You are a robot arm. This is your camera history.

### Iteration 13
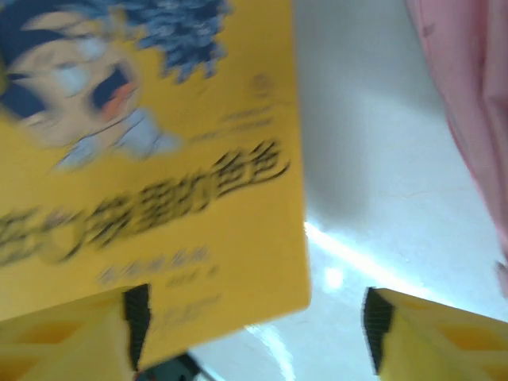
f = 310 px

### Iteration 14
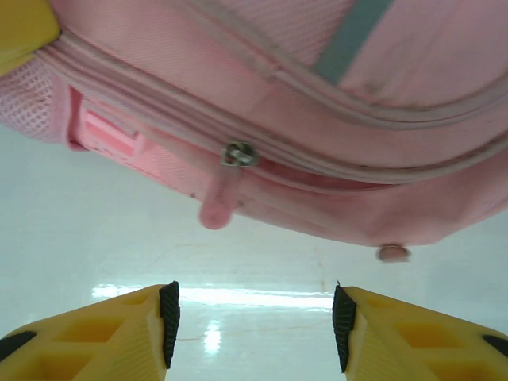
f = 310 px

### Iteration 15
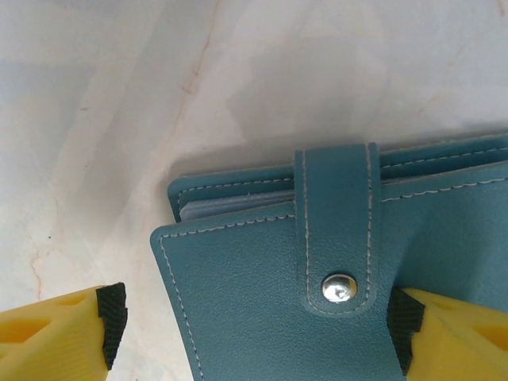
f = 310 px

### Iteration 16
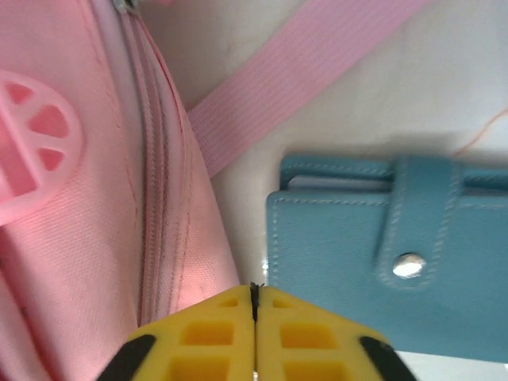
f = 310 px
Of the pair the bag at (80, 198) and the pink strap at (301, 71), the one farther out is the pink strap.
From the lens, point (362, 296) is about 13 cm away.
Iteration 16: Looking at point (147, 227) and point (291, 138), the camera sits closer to point (147, 227).
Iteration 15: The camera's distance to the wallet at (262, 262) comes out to 9 cm.
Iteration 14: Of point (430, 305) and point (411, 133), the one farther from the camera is point (430, 305).
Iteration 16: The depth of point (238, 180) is 13 cm.
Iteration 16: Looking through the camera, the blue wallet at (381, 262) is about 12 cm away.
